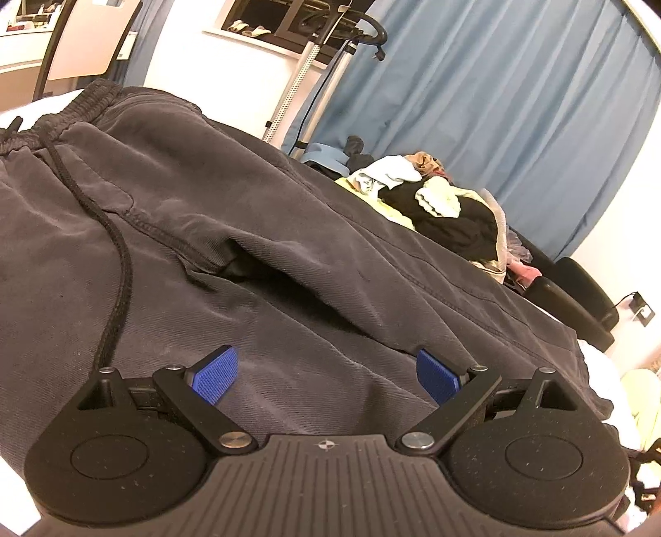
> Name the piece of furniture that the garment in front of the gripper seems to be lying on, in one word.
Bed
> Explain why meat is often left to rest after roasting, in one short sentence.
Resting helps the meat hold on to its juices when it is cut.
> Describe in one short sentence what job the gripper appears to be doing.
It seems to be handling or folding laundry, starting with a pair of dark trousers.
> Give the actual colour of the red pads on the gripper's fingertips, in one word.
Blue
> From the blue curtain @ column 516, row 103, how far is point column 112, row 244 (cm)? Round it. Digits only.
167
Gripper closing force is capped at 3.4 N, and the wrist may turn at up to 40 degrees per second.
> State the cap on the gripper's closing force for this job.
The closing force is capped at 3.4 N.
